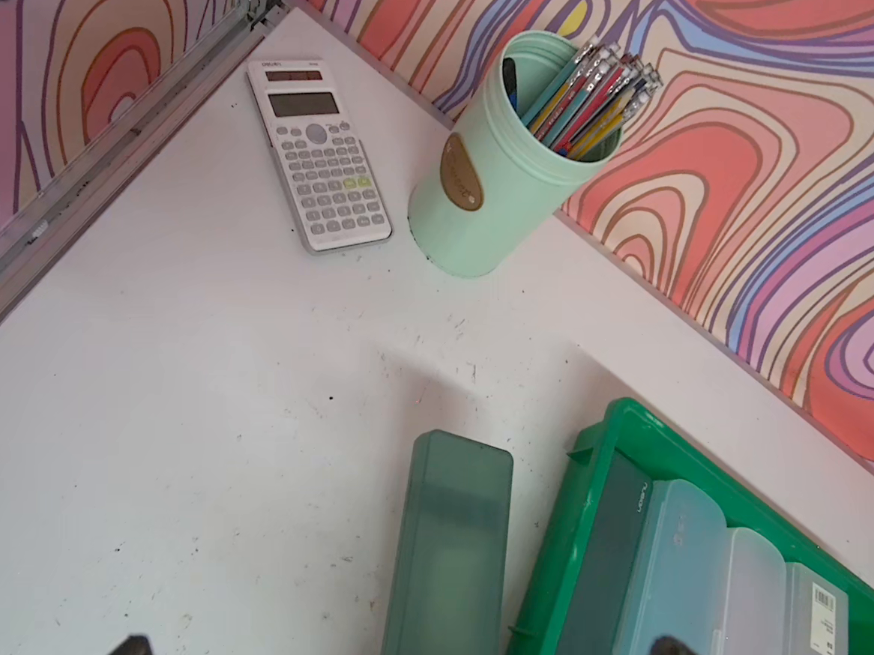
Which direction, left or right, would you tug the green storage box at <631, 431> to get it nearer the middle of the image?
Left

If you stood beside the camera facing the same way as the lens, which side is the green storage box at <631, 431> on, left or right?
Right

